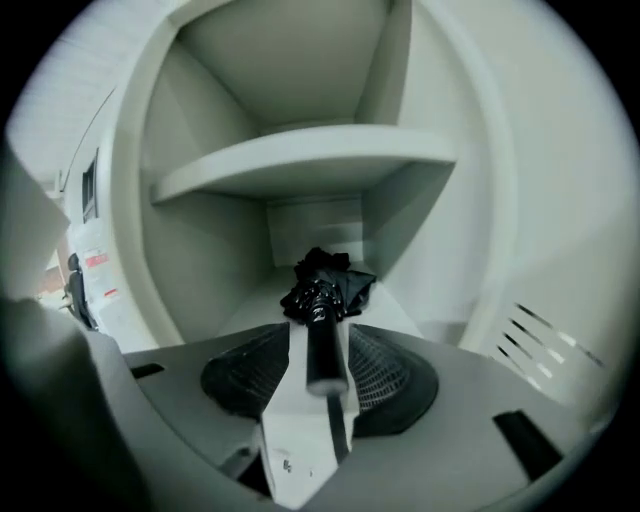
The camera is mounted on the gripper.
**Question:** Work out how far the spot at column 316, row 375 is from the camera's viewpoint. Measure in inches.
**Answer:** roughly 3.6 in

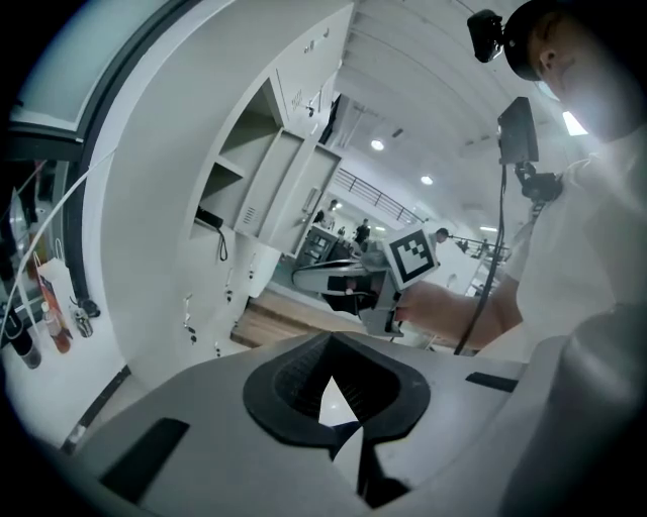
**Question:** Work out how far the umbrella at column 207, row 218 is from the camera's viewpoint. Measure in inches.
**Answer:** roughly 15.4 in

